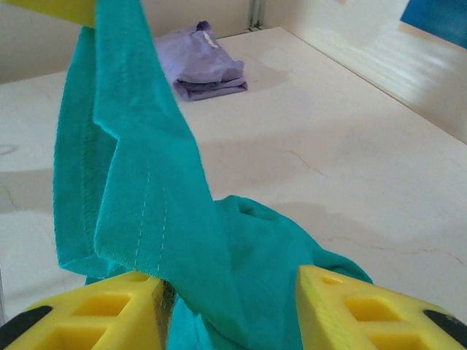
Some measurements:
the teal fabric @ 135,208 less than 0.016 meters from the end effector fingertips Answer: no
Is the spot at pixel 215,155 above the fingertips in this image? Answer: yes
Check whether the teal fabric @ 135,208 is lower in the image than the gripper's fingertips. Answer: no
